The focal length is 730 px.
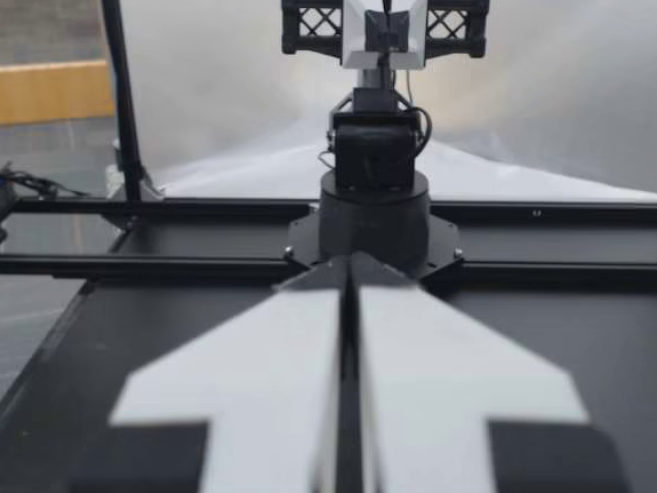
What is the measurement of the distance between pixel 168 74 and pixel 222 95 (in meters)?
0.075

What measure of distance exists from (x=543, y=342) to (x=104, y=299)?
0.424 meters

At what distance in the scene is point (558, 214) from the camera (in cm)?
85.7

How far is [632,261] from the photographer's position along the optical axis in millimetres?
764

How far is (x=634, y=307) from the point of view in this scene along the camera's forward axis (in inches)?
27.06

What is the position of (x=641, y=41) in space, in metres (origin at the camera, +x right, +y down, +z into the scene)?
(0.365, -0.239, 0.844)

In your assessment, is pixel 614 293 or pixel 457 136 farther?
pixel 457 136

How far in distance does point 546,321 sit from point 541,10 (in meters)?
0.416

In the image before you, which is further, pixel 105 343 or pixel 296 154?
pixel 296 154

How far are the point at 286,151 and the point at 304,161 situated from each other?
30 millimetres

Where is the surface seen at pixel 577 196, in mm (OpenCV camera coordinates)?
(312, -63, 908)

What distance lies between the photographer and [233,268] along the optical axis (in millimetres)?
762

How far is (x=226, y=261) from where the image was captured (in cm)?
76.6

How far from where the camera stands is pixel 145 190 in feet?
3.230

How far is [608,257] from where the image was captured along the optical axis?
2.538 ft

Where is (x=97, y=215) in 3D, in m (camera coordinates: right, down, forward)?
(-0.289, -0.039, 0.918)

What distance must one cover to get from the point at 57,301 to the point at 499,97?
597 mm

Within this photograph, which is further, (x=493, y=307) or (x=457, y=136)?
(x=457, y=136)

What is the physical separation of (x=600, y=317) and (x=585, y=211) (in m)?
0.217

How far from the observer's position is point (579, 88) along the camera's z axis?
2.960ft

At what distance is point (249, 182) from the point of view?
98.6cm
